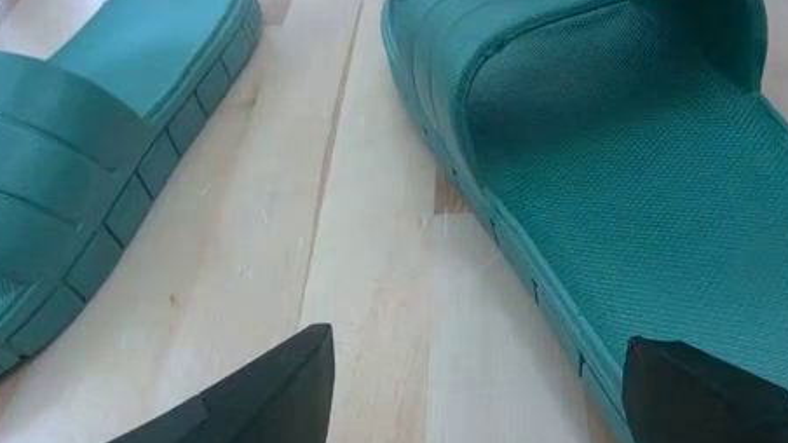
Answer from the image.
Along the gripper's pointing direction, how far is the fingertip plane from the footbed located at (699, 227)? Approximately 2.1 inches.
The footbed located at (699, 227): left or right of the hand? Right.
